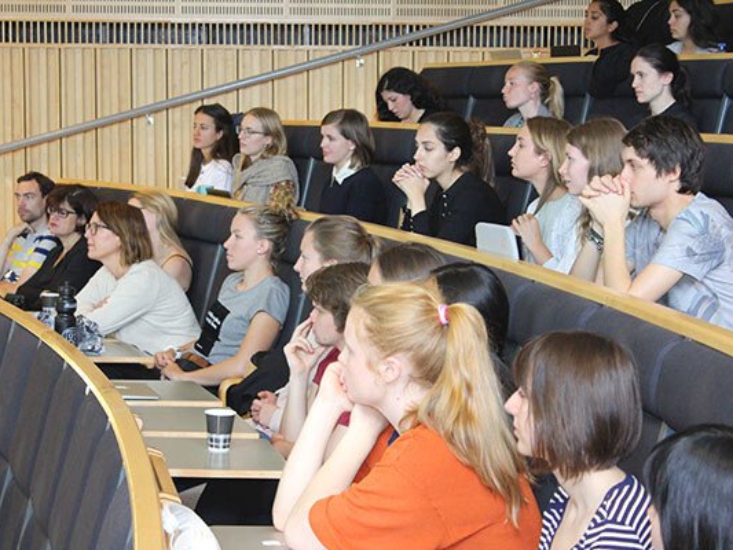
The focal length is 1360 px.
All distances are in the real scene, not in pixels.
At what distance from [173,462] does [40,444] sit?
0.27 meters

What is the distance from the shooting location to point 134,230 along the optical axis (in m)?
5.10

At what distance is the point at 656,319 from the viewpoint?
7.86ft

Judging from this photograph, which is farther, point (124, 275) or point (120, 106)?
point (120, 106)

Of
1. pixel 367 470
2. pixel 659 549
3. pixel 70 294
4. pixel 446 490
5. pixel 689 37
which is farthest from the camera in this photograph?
pixel 689 37

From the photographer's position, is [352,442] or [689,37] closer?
[352,442]

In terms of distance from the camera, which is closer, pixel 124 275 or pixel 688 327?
pixel 688 327

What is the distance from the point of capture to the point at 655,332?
7.71 feet

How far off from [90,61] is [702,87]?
166 inches

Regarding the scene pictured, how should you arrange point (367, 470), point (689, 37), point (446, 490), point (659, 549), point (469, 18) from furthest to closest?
point (469, 18), point (689, 37), point (367, 470), point (446, 490), point (659, 549)

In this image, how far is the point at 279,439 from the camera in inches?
130

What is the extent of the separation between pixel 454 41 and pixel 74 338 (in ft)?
15.0

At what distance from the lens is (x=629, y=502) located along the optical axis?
2.00 m

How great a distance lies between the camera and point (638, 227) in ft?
11.8

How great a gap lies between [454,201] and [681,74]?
1025 millimetres

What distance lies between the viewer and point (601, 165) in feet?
12.5

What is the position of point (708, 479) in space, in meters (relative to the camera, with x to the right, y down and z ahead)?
(0.37, 0.22, 1.47)

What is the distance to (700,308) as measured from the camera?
10.5 feet

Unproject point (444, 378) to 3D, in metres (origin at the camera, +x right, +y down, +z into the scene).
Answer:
(0.12, 0.16, 2.14)

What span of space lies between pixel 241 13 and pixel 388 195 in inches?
111

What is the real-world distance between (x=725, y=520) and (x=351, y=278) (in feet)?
5.62

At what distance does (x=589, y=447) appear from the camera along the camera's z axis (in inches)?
78.2

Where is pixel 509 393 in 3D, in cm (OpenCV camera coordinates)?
(26, 22, 249)
